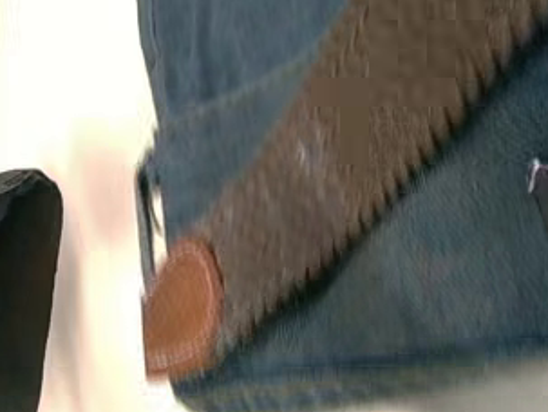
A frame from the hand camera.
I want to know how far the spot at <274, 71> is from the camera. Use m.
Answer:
0.188m
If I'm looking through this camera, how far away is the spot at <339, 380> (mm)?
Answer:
153mm
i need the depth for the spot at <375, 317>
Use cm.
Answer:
14.0cm
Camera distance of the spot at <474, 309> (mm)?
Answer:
119mm
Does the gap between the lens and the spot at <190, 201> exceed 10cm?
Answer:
yes
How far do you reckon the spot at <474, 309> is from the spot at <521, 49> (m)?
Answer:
0.043m
